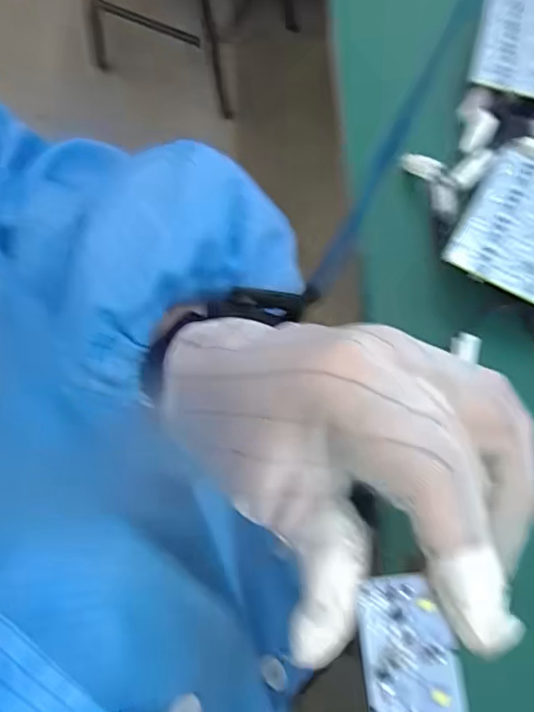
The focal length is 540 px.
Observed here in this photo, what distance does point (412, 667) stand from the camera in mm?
125

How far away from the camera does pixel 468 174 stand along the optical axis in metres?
0.32

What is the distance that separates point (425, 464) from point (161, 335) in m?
0.12

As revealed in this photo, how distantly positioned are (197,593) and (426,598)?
12.4 centimetres

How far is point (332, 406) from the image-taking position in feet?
0.45

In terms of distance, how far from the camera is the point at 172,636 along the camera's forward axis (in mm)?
205

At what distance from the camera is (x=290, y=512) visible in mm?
148

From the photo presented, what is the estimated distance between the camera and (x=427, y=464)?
126mm

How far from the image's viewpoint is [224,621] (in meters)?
0.24

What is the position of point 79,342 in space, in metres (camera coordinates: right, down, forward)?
(-0.063, -0.001, 0.197)

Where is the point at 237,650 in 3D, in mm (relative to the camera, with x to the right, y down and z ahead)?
(-14, 149, 246)

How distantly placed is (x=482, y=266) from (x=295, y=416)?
0.18 metres

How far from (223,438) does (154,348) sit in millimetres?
59

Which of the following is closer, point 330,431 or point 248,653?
point 330,431

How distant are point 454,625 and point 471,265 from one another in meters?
0.20

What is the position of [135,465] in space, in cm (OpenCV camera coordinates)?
(-4.9, 4.6, 21.0)

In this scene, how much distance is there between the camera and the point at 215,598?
0.23 meters

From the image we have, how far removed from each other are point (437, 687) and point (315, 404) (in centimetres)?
8.1

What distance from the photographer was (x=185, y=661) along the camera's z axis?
0.681ft

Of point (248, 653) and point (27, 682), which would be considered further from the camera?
point (248, 653)
